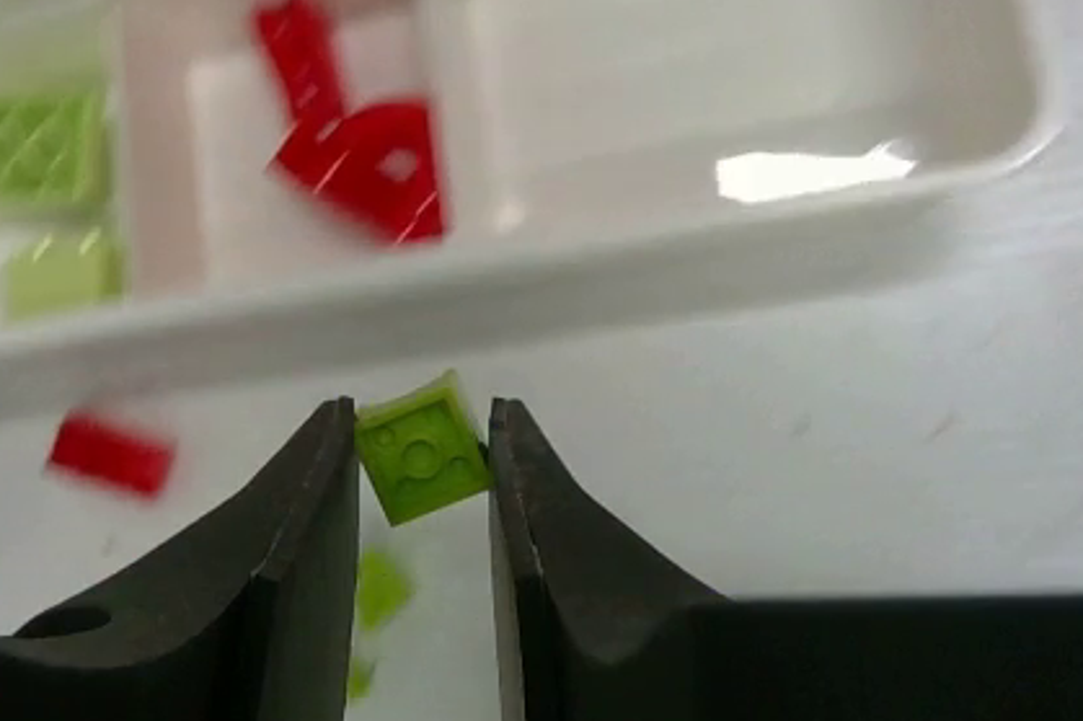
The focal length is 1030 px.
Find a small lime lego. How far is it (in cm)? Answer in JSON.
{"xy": [29, 148], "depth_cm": 28.9}
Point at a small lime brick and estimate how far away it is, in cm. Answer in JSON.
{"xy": [414, 440], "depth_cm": 14.6}
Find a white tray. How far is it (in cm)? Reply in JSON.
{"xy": [696, 6], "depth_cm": 26.1}
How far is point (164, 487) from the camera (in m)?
0.29
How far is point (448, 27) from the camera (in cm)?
25.3
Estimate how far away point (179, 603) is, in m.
0.08
